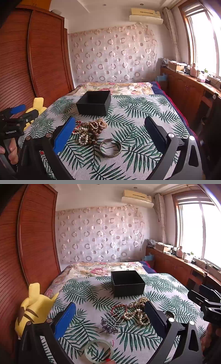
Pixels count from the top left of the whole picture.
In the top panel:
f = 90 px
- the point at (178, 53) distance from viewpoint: 4.5 feet.
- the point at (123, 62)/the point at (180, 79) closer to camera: The point at (180, 79).
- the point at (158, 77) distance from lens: 5.4 feet.
